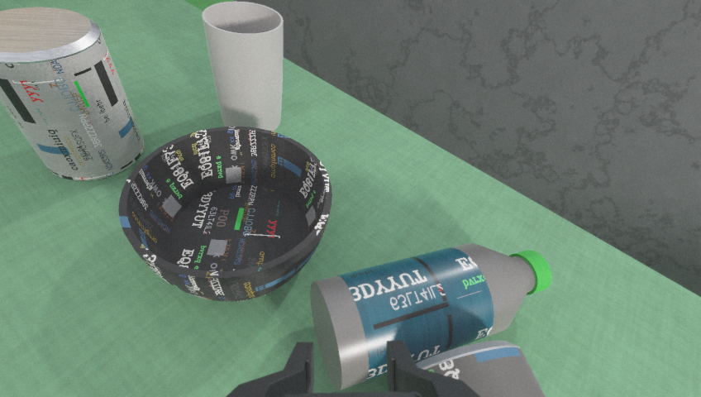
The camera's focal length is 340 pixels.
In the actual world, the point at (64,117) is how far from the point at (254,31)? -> 0.18 metres
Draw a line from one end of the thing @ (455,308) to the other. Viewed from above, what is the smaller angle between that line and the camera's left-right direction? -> 20°
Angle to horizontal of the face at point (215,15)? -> 90°
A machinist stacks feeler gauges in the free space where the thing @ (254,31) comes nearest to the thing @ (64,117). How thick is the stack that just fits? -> 0.07 metres
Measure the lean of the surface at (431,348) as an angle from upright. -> 19°
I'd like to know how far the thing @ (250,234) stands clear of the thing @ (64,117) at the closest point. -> 0.05 metres
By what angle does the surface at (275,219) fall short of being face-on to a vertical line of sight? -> 0°
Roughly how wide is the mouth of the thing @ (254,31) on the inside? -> 0.06 metres
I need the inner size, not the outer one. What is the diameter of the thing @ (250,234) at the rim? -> 0.12 metres
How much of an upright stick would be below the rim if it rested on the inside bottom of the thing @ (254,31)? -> 0.10 metres
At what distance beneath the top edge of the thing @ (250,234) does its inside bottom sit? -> 0.05 metres
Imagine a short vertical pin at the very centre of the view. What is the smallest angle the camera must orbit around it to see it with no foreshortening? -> 48°
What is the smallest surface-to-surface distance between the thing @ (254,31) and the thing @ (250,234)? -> 0.05 metres
